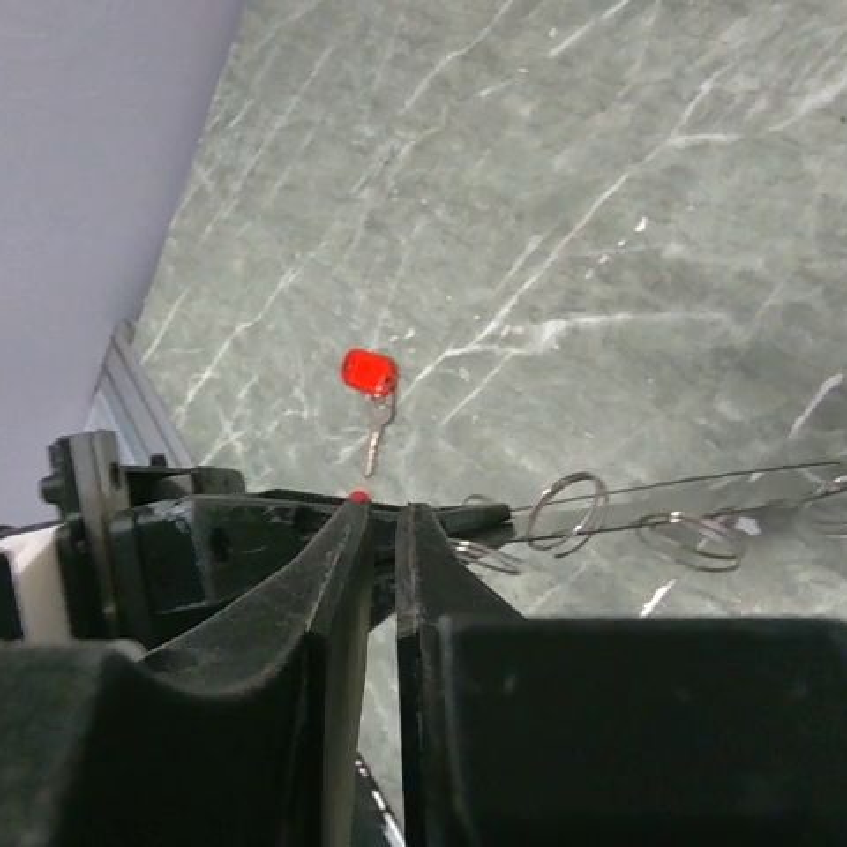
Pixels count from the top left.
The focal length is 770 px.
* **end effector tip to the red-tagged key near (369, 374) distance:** 11.6 inches
